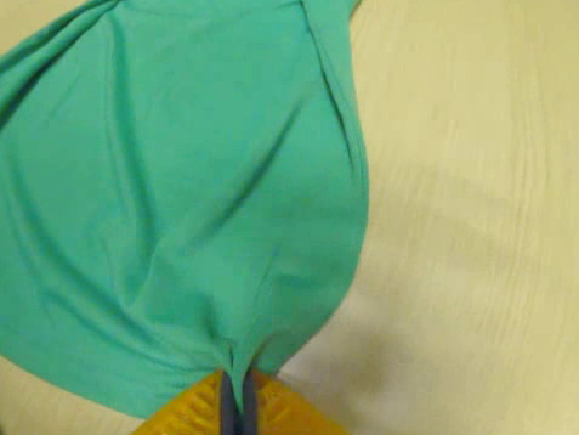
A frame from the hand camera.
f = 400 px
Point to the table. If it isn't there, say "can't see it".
(550, 196)
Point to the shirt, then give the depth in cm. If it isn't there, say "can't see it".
(171, 159), 19.0 cm
